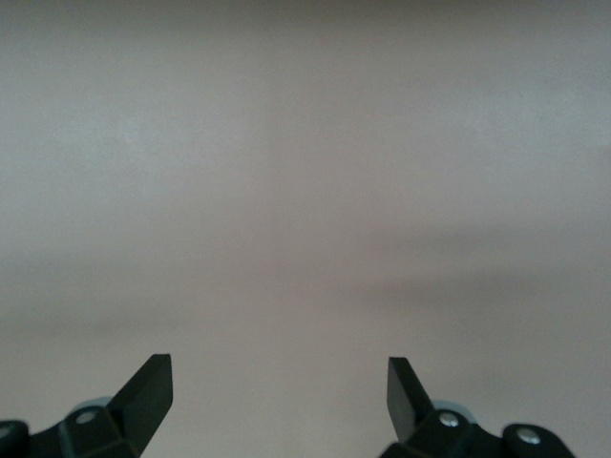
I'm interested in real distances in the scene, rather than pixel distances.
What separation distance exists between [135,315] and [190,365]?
0.11 m

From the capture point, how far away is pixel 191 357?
55.9 centimetres

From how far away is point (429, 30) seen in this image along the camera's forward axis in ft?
1.62

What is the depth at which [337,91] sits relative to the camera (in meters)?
0.51

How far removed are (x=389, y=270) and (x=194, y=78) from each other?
38.4cm

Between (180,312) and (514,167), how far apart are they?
20.73 inches

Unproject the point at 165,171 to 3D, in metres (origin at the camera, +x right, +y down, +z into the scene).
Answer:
(-0.201, -0.084, 0.521)

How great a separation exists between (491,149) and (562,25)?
184 mm

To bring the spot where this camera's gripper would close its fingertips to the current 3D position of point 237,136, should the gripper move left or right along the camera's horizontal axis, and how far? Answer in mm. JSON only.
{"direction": "left", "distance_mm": 88}

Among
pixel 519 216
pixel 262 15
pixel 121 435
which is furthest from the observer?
pixel 519 216

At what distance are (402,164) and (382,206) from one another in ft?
0.21

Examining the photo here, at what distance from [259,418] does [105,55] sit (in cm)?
57.3

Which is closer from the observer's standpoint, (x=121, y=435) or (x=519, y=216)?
(x=121, y=435)

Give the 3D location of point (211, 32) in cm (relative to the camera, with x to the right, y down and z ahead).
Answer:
(-13.0, -26.6, 49.4)

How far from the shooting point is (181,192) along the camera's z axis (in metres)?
0.53

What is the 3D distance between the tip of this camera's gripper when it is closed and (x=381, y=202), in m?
0.39

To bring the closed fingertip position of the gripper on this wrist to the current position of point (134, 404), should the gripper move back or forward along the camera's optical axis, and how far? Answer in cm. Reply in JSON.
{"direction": "back", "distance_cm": 4.7}

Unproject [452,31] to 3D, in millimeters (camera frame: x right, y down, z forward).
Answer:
(195, -269, 493)

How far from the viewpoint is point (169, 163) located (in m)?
0.52

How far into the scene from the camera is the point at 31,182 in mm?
522

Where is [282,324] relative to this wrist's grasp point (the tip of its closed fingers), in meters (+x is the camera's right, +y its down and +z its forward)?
(-0.028, 0.081, 0.389)

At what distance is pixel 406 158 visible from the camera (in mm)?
519

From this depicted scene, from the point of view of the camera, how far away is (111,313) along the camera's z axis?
1.803ft

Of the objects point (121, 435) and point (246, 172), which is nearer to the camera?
point (121, 435)

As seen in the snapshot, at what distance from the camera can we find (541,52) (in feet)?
1.63

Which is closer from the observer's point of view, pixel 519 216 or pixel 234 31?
pixel 234 31

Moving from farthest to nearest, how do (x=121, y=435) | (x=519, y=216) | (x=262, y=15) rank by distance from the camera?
(x=519, y=216) → (x=262, y=15) → (x=121, y=435)
